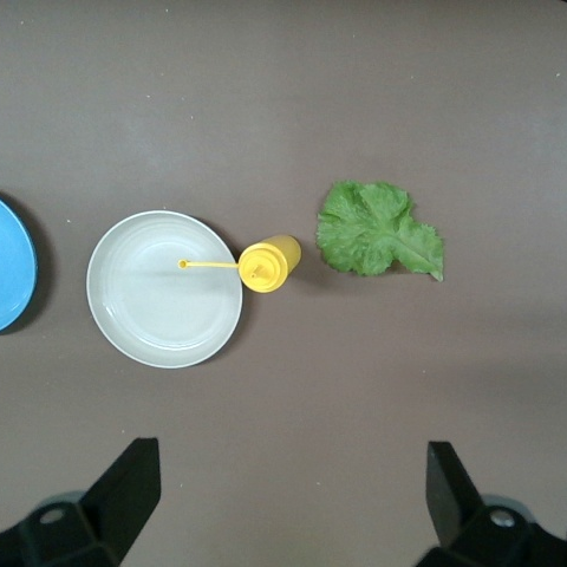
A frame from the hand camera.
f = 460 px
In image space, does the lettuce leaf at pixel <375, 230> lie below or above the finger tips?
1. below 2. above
2
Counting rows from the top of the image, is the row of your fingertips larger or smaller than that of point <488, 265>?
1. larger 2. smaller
1
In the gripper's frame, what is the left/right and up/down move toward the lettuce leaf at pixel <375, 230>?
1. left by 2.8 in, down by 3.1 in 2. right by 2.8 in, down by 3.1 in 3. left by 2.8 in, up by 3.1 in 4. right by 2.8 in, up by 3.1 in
4
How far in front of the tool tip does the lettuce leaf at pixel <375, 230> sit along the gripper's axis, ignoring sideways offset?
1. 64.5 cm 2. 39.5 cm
2
